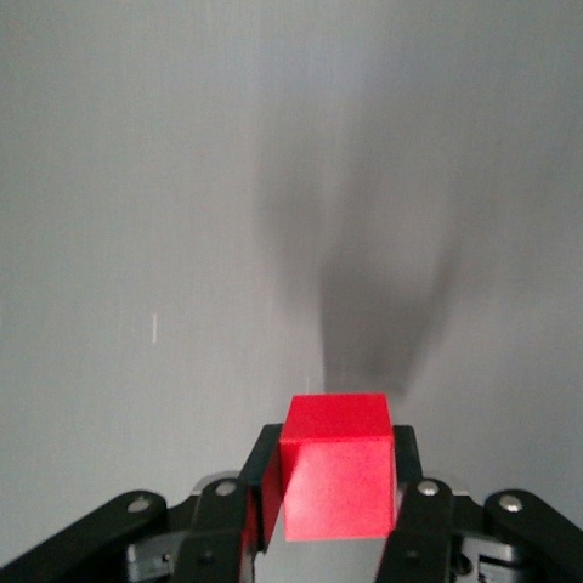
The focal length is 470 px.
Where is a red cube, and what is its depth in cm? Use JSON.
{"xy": [335, 481], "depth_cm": 13.8}
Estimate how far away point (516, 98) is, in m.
0.175
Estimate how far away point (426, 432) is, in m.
0.207
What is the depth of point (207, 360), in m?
0.198
